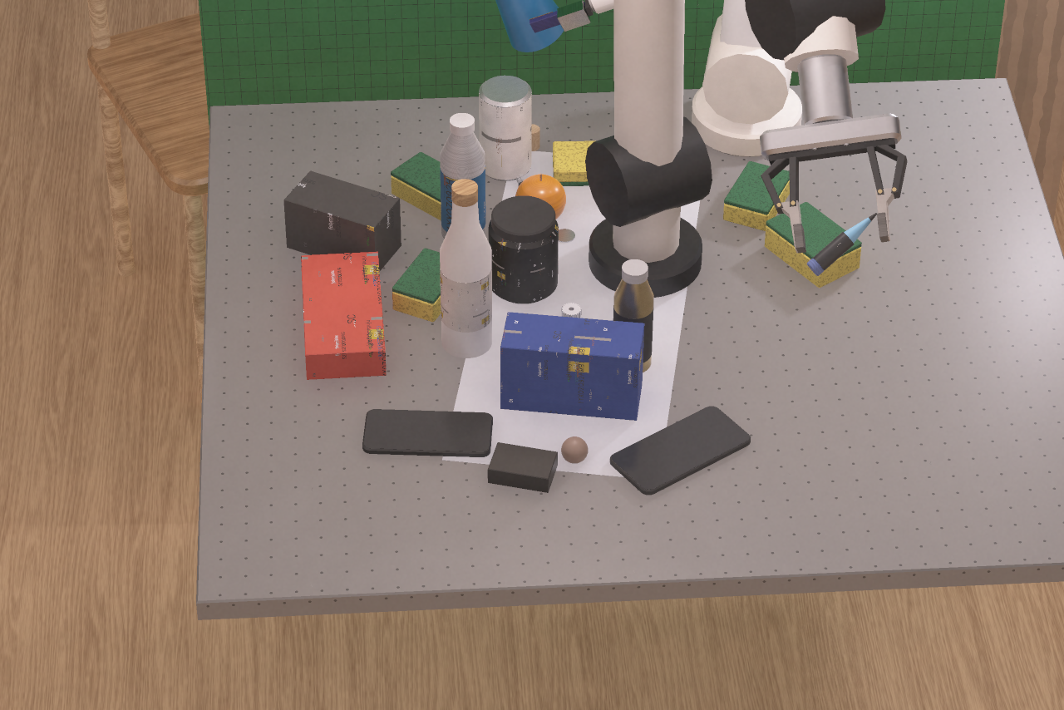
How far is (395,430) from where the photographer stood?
3.365m

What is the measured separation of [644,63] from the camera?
11.071 feet

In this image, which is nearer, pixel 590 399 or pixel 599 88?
pixel 590 399

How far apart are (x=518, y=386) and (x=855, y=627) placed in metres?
1.121

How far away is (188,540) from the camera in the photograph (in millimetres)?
4450

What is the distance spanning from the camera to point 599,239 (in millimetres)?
3588

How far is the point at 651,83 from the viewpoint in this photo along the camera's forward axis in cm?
339.2

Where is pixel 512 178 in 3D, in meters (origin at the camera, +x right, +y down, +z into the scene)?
(-0.025, -0.223, 3.727)

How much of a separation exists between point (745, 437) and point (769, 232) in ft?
1.165

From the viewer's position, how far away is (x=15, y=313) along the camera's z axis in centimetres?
485.3

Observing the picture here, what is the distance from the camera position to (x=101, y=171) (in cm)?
514.4

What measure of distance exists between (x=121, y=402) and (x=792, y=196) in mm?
1820

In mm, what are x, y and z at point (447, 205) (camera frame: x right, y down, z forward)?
(-103, -182, 3602)

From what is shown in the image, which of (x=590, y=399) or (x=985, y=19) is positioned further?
(x=985, y=19)

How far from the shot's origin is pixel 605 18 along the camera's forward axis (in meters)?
3.922

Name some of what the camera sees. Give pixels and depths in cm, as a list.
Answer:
- box [571,366]: 334.9 cm
- ball [574,450]: 331.6 cm

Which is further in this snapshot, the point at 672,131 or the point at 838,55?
the point at 672,131

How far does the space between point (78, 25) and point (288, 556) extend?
97.55 inches
